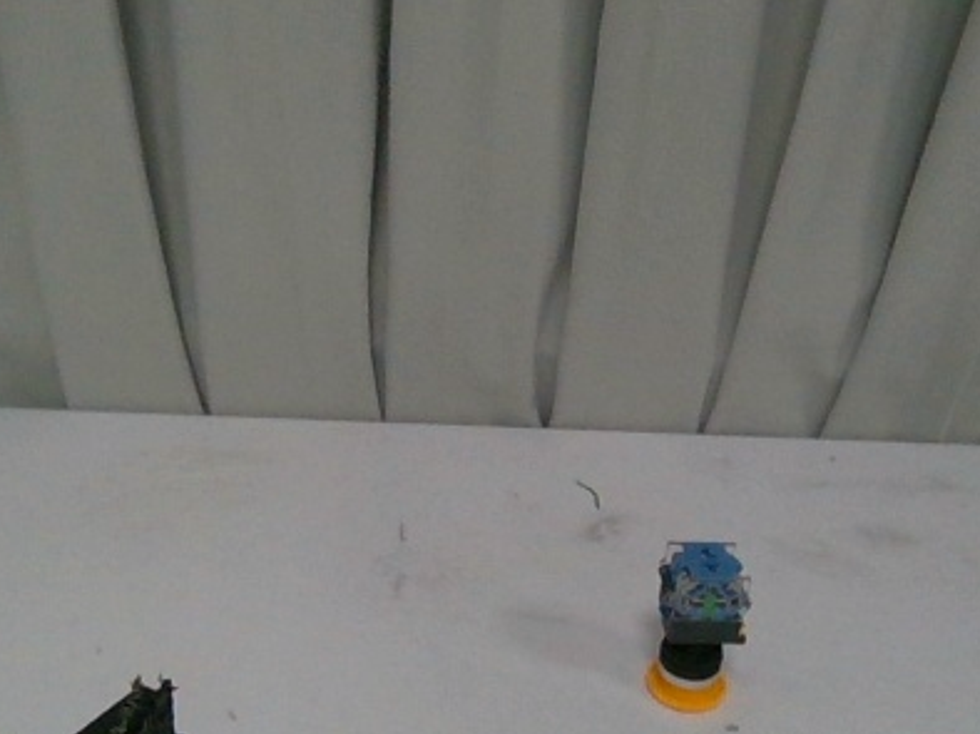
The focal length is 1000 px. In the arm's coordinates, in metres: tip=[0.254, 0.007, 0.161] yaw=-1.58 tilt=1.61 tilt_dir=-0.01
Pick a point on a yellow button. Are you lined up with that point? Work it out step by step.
Yellow button: pixel (700, 625)
Going straight down, the gripper lands: below the picture
Offset right in the picture ≈ 0.096 m
Offset up in the picture ≈ 0.279 m
Picture right, in the arm's axes = (cos(yaw), sin(yaw)) = (cos(-1.58), sin(-1.58)) = (-0.009, -1.000)
Picture up, in the arm's axes = (-sin(yaw), cos(yaw)) = (1.000, -0.009)
Move = offset right × picture right + offset up × picture up = 0.096 × (-0.009, -1.000) + 0.279 × (1.000, -0.009) = (0.278, -0.099) m
New position = tip + move = (0.254, 0.007) + (0.278, -0.099) = (0.532, -0.092) m
Distance to move = √(0.278² + (-0.099)²) = 0.295 m
Lined up (within 0.02 m)? 0.295 ≥ 0.02, so no
